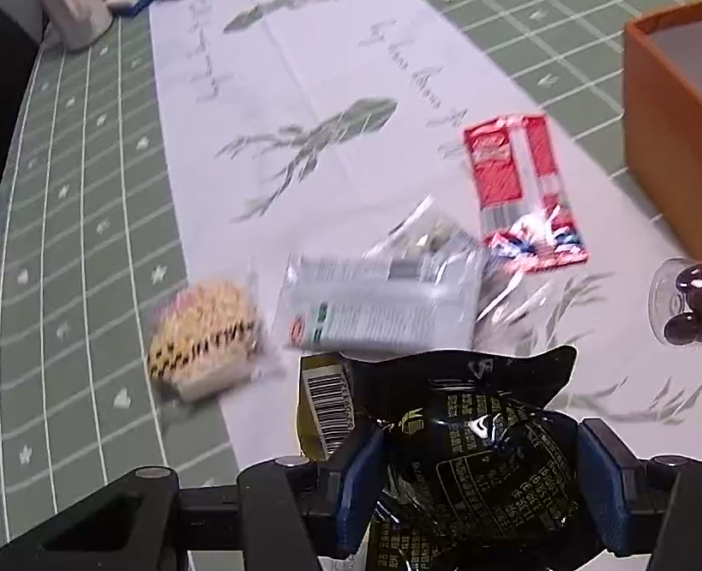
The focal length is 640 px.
(1) Relative to the camera, is the worktop at (x=82, y=189) farther off than the black foil snack bag at (x=475, y=482)? Write 1 for yes and 0 for no.
Solution: 1
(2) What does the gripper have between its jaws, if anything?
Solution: A shiny black package
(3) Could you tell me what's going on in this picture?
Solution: A gripper is over a table with a green checked cloth and a pale printed runner, where several packaged items are scattered near an orange box.
(4) Can you measure the worktop at (x=82, y=189) to the point at (x=546, y=532), in centimetres? Reply in plain English.
Solution: I'd say 56.6 centimeters.
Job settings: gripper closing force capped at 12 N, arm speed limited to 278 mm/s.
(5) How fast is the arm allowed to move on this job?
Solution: The arm may move at up to 278 mm/s.
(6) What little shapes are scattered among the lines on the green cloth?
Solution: Small white stars and hearts
(7) Give me the direct distance from the point at (x=109, y=170) to the black foil snack bag at (x=475, y=482). (Unit: centimetres) Reply in plain English.
Solution: Roughly 54.7 centimeters.
